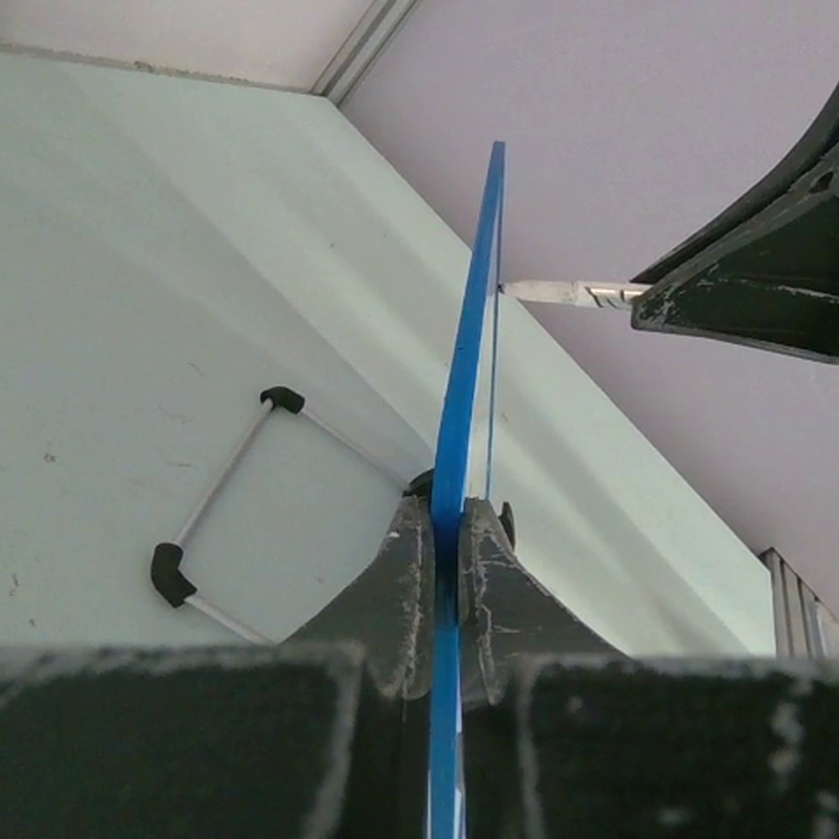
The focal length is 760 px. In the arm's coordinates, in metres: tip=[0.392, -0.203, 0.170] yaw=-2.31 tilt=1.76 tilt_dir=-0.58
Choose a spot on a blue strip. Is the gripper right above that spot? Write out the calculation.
Blue strip: pixel (448, 502)
Spot straight below the gripper: (102, 832)
Offset right in the picture ≈ -0.010 m (measured in the arm's xy plane; from this camera angle, the point appears right of the landing spot)
Offset up in the picture ≈ -0.013 m (measured in the arm's xy plane; from this camera angle, the point appears above the landing spot)
Picture right, in the arm's axes = (cos(yaw), sin(yaw)) = (cos(-2.31), sin(-2.31)) = (-0.674, -0.739)
Picture up, in the arm's axes = (-sin(yaw), cos(yaw)) = (0.739, -0.674)
Move = offset right * picture right + offset up * picture up = -0.010 * (-0.674, -0.739) + (-0.013) * (0.739, -0.674) = (-0.003, 0.016) m
Goal = tip + move = (0.392, -0.203) + (-0.003, 0.016) = (0.389, -0.187) m
Distance to move = sqrt((-0.003)^2 + 0.016^2) = 0.016 m
Lined up (within 0.02 m)? 0.016 < 0.02, so yes
